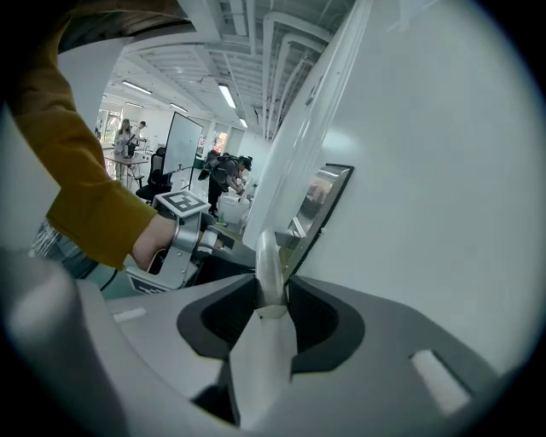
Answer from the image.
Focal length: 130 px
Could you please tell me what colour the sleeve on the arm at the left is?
Mustard yellow
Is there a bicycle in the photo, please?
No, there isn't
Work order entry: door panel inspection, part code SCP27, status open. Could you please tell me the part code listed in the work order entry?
The part code listed is SCP27.
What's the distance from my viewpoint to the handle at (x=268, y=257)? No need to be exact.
The handle at (x=268, y=257) sits 123 millimeters from the camera.
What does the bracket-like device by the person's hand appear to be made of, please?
Metal, by the look of it
